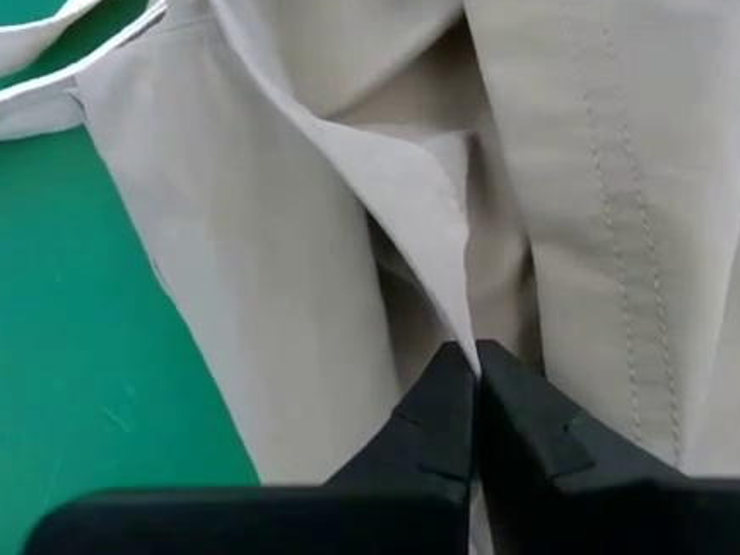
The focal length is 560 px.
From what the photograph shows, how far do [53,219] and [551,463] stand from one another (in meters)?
0.211

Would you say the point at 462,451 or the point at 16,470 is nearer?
the point at 462,451

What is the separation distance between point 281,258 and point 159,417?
8.4cm

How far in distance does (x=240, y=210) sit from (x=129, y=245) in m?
0.053

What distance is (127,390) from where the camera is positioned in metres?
0.220

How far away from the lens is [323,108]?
172 mm

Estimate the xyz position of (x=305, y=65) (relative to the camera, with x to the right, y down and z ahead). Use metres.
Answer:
(-0.020, -0.067, 0.176)

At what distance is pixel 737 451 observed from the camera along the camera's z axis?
0.721 feet

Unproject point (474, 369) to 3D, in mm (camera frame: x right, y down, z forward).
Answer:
(17, 15, 87)

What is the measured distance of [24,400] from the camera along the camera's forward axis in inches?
8.51

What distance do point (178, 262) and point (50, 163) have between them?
0.060m

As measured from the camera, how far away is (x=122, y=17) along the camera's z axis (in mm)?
209

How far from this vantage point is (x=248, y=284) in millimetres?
198

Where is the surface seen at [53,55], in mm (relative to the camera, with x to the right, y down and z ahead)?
(-113, -80, 209)

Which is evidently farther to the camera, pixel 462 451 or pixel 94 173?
pixel 94 173

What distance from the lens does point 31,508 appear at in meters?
0.217

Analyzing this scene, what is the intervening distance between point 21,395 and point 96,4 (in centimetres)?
14.6

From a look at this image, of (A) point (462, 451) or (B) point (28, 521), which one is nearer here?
(A) point (462, 451)

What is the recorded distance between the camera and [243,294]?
7.86 inches

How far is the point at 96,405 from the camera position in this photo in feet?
0.718

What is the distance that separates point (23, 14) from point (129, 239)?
0.089 m
